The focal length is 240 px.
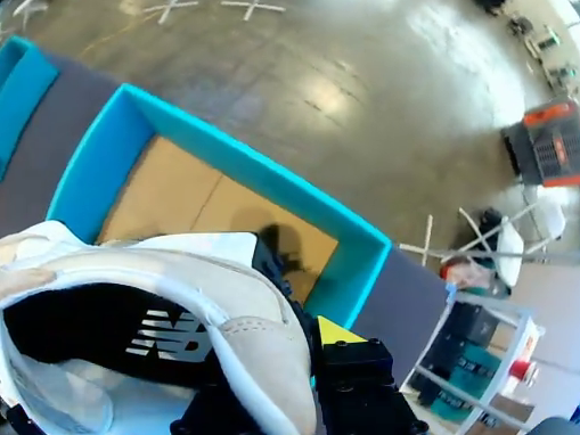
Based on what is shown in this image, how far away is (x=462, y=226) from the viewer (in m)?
1.438

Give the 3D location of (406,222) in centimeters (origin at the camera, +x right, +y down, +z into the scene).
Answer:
(69.6, 2.5, 132.4)

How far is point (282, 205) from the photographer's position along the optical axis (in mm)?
348

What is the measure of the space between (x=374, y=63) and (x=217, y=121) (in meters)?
1.170

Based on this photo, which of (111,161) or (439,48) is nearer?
(111,161)

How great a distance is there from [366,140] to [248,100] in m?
0.699

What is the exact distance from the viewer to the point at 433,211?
138.0 centimetres

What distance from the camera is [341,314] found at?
0.838 feet

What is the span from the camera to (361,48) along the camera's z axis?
4.510ft

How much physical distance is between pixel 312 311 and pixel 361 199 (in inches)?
40.72

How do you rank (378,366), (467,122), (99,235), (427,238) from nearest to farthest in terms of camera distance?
(378,366), (99,235), (427,238), (467,122)

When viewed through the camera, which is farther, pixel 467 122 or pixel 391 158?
pixel 467 122

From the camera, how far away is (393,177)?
4.343 feet

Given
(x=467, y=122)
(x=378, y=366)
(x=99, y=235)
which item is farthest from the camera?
(x=467, y=122)

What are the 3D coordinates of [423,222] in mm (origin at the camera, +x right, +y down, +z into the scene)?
(841, 24, 1355)

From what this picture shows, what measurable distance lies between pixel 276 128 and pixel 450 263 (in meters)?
1.416

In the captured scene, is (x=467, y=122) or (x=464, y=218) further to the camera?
(x=467, y=122)

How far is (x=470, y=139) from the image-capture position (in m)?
1.548

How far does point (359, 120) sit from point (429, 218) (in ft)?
2.495

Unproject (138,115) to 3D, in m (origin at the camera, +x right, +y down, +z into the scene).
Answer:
(-0.212, -0.144, 0.265)

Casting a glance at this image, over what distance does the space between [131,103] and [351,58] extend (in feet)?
5.175

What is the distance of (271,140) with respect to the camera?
46.60 inches

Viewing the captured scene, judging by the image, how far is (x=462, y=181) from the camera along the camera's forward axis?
1.470 meters
